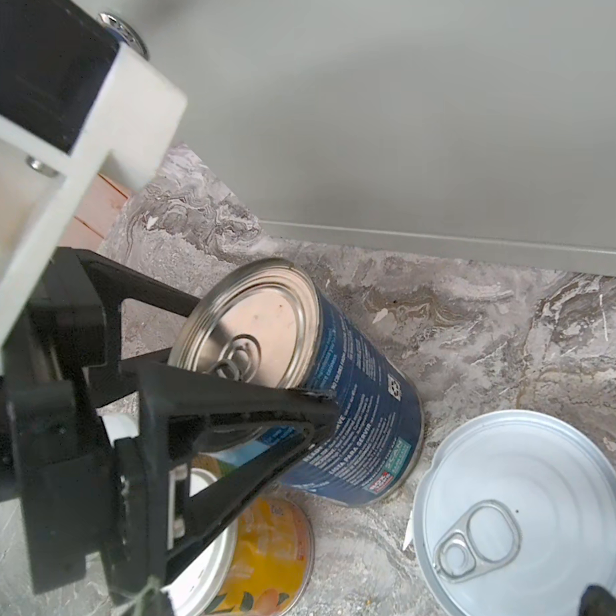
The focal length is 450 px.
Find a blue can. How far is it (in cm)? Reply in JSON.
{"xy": [264, 333], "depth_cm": 18.9}
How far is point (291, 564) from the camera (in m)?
0.240
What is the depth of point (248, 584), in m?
0.217
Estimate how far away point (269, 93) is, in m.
0.235
